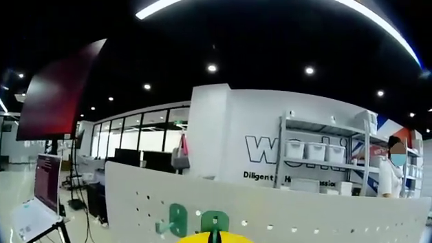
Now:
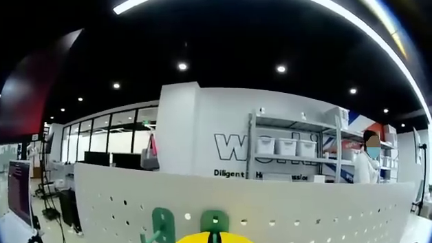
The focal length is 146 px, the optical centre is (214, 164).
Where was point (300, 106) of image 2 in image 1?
[330, 109]
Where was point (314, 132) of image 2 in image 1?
[344, 137]
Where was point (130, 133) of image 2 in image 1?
[161, 132]
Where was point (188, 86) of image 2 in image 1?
[220, 87]
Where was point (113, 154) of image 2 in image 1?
[144, 152]
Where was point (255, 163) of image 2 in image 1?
[284, 167]
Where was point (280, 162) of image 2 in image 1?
[309, 166]
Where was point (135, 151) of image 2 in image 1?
[166, 150]
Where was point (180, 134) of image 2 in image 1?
[211, 135]
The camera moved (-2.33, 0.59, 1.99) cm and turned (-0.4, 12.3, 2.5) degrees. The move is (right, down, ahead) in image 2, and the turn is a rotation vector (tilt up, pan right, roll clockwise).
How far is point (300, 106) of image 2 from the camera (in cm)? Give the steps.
Match in image 1: (330, 109)
Lens distortion: too large to triangulate
Depth: about 233.7 cm
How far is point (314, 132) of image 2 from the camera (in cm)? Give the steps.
Match in image 1: (344, 137)
Lens distortion: too large to triangulate
Depth: about 227.5 cm
